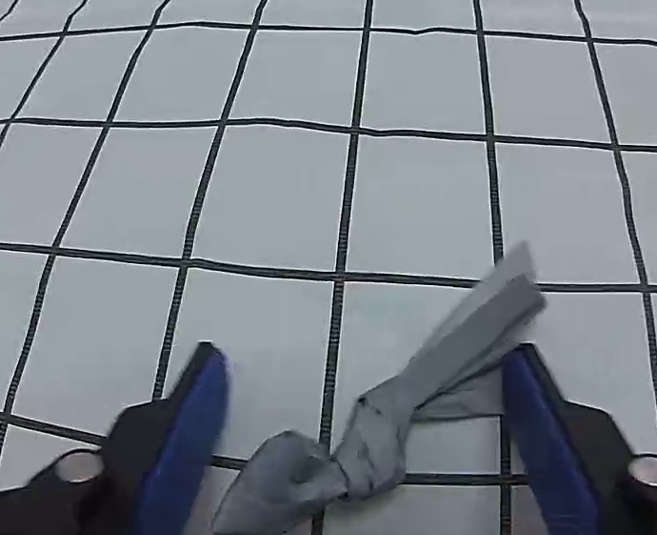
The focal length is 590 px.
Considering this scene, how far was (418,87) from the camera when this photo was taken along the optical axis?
171 mm

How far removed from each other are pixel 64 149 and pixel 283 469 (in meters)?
0.119

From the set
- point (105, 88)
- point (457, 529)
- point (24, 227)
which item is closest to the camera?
point (457, 529)

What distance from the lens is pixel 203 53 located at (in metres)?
0.184

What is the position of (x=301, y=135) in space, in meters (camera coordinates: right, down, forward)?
(-0.008, -0.037, 0.164)

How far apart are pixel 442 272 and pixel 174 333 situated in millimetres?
66

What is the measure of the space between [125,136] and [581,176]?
0.135 meters

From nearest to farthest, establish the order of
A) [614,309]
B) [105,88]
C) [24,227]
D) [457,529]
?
[457,529] → [614,309] → [24,227] → [105,88]

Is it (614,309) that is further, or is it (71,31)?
(71,31)

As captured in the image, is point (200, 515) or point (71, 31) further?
point (71, 31)

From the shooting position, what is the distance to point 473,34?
0.600 ft

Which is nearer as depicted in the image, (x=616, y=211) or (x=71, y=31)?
(x=616, y=211)

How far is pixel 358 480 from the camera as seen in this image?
11.4cm

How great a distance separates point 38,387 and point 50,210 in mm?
53

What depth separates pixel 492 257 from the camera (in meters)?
0.142

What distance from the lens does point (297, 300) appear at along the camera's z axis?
0.139 metres

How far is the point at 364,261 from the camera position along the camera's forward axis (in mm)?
144

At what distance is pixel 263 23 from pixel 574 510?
0.177 metres

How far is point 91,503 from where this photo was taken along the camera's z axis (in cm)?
7.4

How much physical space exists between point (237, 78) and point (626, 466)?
15.4cm

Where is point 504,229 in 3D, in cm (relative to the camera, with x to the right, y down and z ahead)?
(4.5, -0.9, 14.6)

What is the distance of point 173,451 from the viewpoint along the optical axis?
0.293 feet

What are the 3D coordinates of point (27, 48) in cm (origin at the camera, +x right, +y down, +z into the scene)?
(-11.9, -8.1, 19.4)
